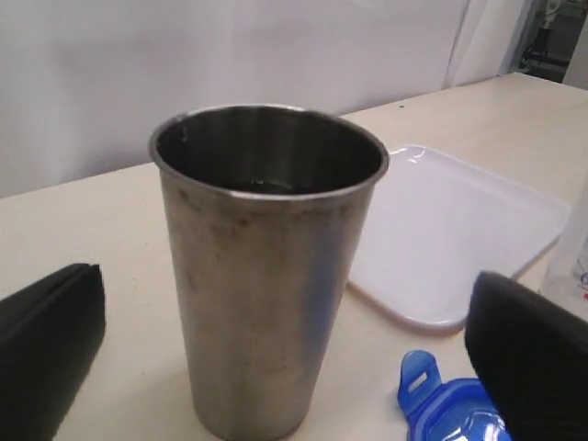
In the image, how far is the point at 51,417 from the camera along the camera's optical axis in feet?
0.32

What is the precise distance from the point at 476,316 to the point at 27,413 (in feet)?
0.34

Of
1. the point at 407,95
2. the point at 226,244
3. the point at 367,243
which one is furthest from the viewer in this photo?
the point at 407,95

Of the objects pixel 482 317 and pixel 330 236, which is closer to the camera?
pixel 482 317

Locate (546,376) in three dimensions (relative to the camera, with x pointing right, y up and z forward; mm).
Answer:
(50, -34, 89)

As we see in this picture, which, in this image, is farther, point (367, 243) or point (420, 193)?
point (420, 193)

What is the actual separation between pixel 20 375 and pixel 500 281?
10.4 centimetres

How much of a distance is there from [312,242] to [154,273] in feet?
0.64

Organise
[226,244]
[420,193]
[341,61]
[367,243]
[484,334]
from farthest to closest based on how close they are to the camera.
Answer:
[341,61] → [420,193] → [367,243] → [226,244] → [484,334]

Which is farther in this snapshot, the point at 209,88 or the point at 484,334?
the point at 209,88

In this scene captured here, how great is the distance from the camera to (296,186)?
218mm

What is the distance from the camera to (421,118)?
0.65 metres

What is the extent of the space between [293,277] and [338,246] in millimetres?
20

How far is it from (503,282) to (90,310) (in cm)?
10.0

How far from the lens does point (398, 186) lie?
46.0 cm

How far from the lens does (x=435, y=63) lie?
2.556 ft

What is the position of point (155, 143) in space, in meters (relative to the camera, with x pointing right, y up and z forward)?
(-0.050, 0.021, 0.167)

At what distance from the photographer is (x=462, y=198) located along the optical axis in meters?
0.45

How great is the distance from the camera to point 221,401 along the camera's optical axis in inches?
7.93

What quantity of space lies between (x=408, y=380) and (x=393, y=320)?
0.06 meters

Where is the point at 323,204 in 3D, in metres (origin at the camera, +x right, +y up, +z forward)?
(0.010, -0.001, 0.144)

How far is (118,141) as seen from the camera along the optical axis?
0.46 metres

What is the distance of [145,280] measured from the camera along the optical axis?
30.7 centimetres
